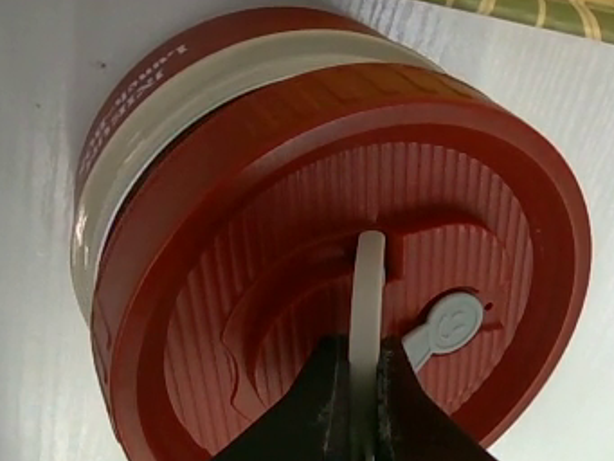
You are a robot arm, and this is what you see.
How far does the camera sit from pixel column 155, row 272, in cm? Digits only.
12.6
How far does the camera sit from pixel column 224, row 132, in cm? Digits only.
13.3
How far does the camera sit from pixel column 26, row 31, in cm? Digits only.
18.2
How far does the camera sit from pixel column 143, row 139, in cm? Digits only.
15.1
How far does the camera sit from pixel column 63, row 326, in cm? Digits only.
22.6
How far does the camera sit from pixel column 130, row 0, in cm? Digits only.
18.5
